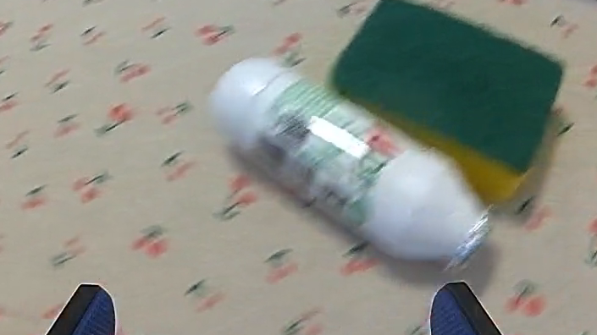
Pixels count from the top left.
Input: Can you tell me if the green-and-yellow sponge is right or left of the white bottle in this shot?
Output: Right.
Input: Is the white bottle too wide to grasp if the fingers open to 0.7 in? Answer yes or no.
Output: Yes.
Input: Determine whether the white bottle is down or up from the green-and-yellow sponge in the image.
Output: Down.
